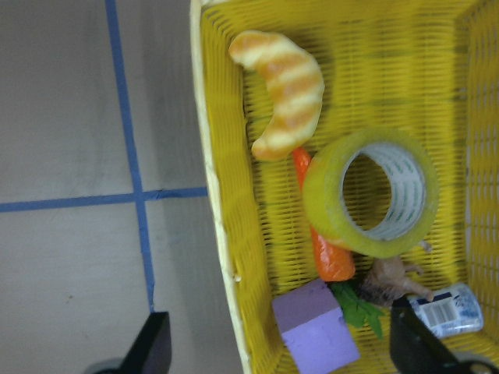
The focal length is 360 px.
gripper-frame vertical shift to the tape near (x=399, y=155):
Up: 7.0 centimetres
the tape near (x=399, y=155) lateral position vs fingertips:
Right: 11.6 centimetres
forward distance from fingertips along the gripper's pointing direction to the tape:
16.4 centimetres
